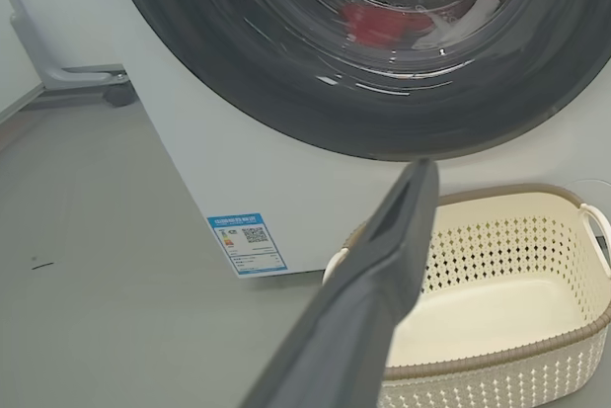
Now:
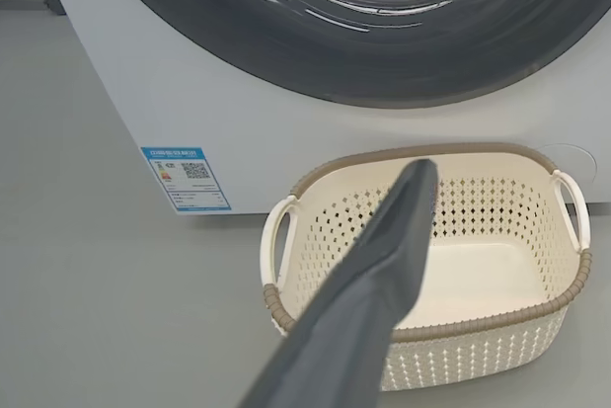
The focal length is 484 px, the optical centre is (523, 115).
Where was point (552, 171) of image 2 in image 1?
[579, 205]
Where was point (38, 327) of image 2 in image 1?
[121, 392]
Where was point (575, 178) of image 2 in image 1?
[602, 210]
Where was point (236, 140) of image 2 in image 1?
[290, 204]
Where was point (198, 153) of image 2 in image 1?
[258, 218]
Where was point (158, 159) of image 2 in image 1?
[222, 227]
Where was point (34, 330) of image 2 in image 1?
[116, 395]
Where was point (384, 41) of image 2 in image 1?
[418, 101]
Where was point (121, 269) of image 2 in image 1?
[192, 333]
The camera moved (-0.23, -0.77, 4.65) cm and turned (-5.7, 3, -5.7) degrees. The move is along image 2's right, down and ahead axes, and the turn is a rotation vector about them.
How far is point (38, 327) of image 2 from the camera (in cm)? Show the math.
Same point in image 1: (121, 392)
Lens distortion: too large to triangulate
Depth: about 47.5 cm
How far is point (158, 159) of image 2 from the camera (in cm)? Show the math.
Same point in image 1: (222, 227)
Lens distortion: too large to triangulate
Depth: about 54.1 cm
